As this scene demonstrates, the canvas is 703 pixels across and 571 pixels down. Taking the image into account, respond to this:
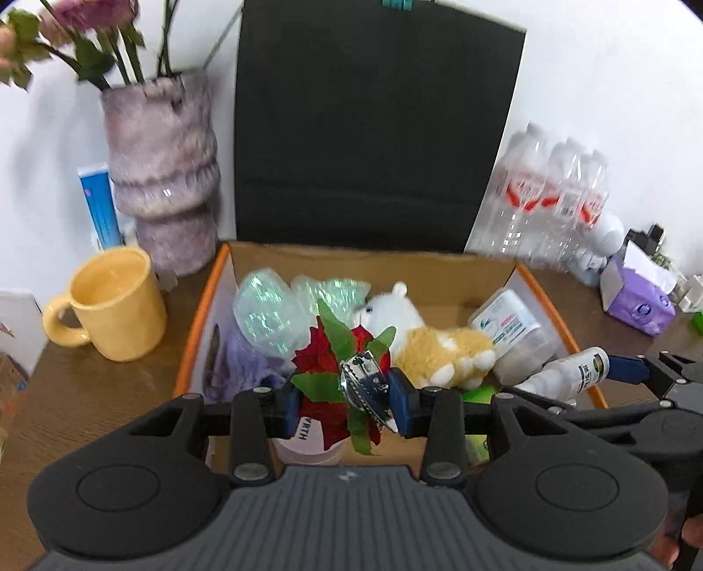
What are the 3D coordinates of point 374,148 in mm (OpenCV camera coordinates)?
(23, -134, 277)

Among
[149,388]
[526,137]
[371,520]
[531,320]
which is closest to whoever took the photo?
[371,520]

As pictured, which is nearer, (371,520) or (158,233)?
(371,520)

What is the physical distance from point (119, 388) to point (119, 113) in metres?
0.26

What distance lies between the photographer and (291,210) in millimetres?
309

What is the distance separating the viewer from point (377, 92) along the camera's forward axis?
9.59 inches

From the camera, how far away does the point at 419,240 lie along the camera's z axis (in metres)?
0.34

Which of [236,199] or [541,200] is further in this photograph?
[541,200]

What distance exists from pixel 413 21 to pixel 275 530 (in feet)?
1.05

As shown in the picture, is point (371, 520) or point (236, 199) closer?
point (371, 520)

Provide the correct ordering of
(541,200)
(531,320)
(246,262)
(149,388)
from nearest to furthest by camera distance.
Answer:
1. (149,388)
2. (531,320)
3. (246,262)
4. (541,200)

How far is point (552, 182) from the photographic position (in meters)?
0.39

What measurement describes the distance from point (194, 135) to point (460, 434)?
336 millimetres

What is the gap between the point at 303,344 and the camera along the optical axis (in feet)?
0.81

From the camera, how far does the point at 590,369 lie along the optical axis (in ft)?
0.56

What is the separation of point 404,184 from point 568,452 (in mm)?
285

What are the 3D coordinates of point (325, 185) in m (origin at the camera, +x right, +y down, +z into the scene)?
(-0.022, -0.104, 0.297)

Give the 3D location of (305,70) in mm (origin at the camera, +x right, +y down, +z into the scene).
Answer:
(-37, -188, 226)

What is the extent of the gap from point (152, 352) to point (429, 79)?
0.37 metres

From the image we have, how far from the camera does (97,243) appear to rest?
1.177 feet

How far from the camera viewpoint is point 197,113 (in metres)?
0.26

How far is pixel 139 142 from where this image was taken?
0.24m

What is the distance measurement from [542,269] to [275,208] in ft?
1.45
